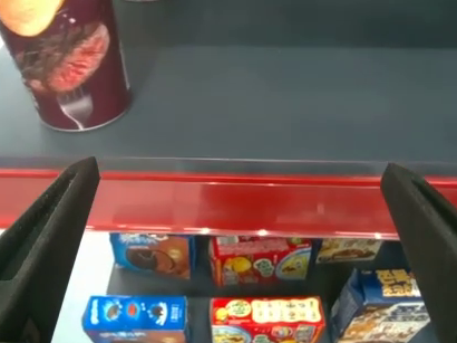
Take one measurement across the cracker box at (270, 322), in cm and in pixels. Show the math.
Physical span ~ 14.7 cm
Edge pixels: (211, 323), (323, 322)
Span in pixels = sqrt((323 - 211)**2 + (323 - 322)**2) = 112 px
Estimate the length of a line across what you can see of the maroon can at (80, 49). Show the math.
Physical span ~ 5.7 cm
Edge pixels: (16, 63), (118, 42)
Span in pixels = sqrt((118 - 16)**2 + (63 - 42)**2) = 104 px
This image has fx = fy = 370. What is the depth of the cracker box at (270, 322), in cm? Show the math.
Distance = focal length * physical span / span in pixels = 370 * 14.7 / 112 = 48.6 cm
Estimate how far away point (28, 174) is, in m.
0.213
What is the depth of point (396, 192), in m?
0.117
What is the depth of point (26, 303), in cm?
7.9
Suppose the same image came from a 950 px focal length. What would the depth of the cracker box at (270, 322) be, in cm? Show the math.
Distance = focal length * physical span / span in pixels = 950 * 14.7 / 112 = 124.7 cm
